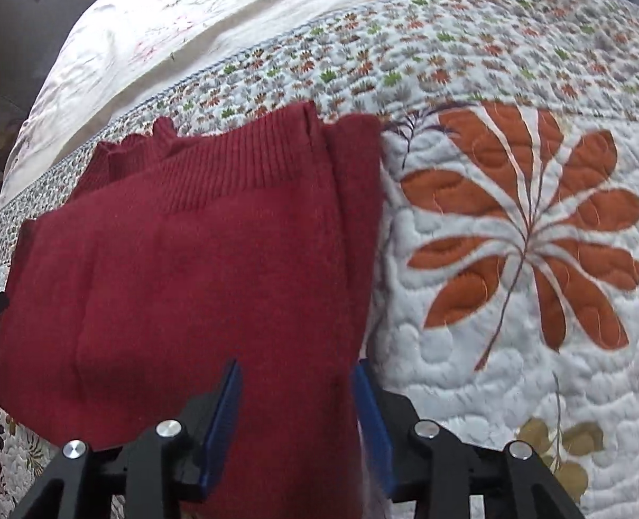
### Which would the camera see as farther away: the spot at pixel (64,256) or the spot at pixel (341,48)?
In terms of distance to the camera, between the spot at pixel (64,256) and the spot at pixel (341,48) the larger belongs to the spot at pixel (64,256).

### From where this photo was taken, how far away is the spot at pixel (181,427)?
In this image, the depth of the spot at pixel (181,427) is roughly 6.9cm.

### Give the depth of the spot at pixel (209,449) relative to the camera.
The range from the camera to the spot at pixel (209,449) is 6.7cm.

